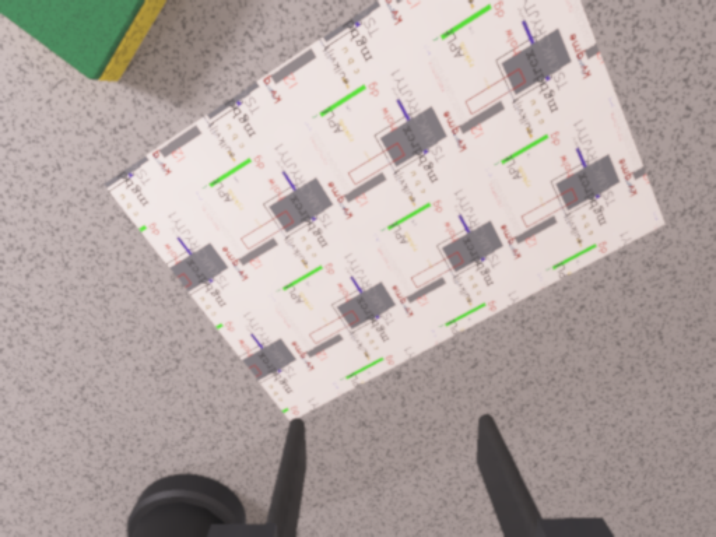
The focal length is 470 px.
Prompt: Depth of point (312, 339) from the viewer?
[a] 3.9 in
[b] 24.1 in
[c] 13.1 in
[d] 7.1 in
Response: [c] 13.1 in

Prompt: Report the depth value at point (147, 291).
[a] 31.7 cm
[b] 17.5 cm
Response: [a] 31.7 cm

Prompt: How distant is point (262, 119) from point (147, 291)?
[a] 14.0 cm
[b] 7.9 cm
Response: [a] 14.0 cm

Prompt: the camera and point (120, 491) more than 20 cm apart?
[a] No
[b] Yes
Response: [b] Yes

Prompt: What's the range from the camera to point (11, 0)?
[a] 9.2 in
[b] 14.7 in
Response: [a] 9.2 in

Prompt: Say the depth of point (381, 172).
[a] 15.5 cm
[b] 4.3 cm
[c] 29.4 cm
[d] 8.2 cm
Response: [c] 29.4 cm

